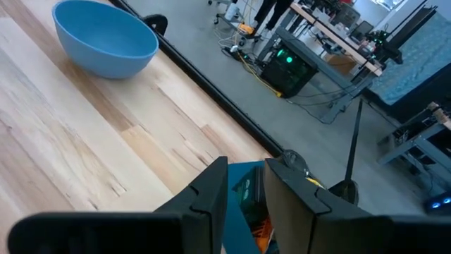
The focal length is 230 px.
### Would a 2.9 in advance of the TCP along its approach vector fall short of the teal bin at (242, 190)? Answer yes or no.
yes

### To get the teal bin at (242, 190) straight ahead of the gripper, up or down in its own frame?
down

